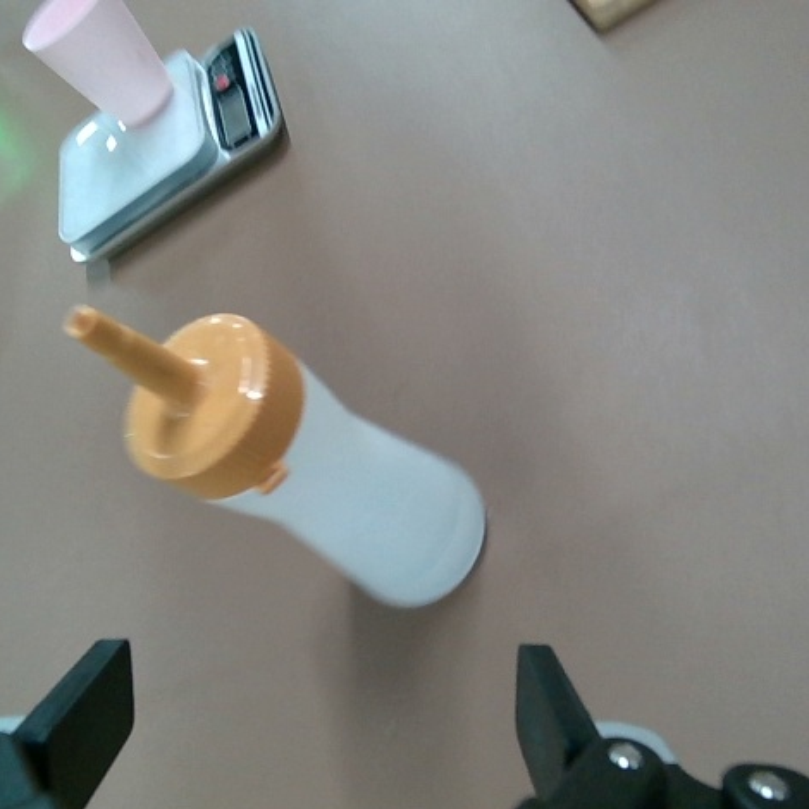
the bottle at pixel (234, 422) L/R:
left
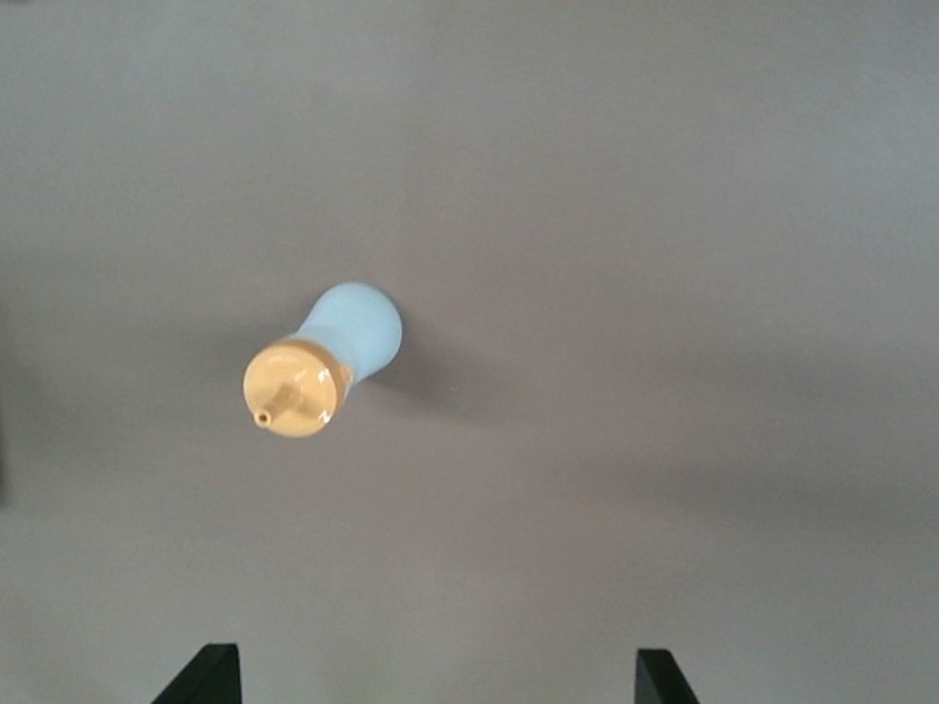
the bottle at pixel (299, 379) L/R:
left
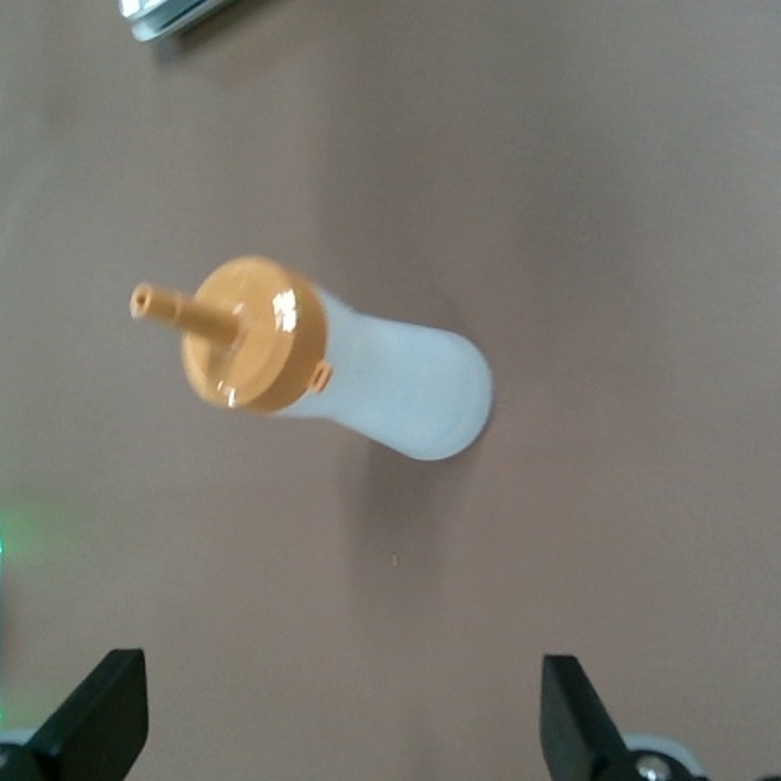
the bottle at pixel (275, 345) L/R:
left
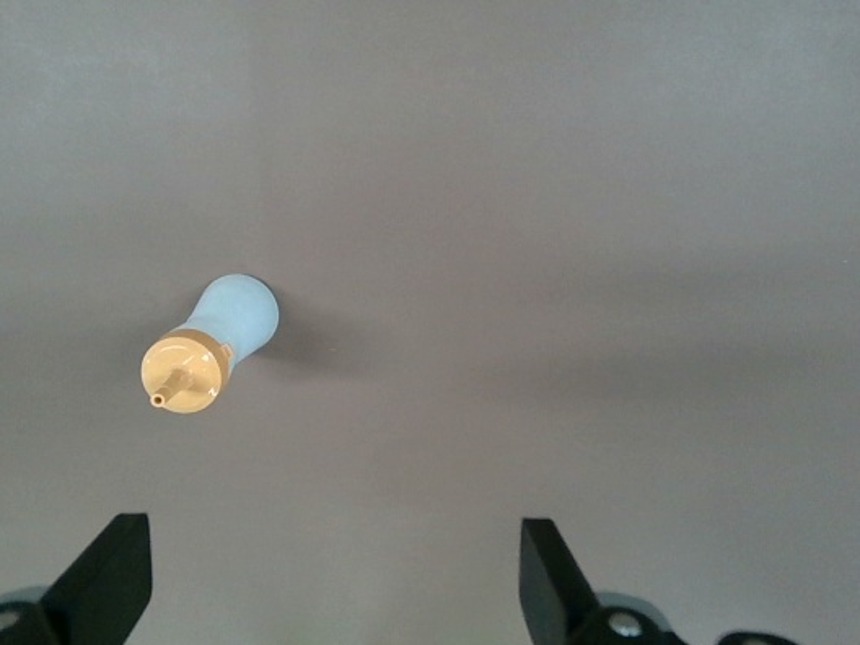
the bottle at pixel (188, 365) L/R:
left
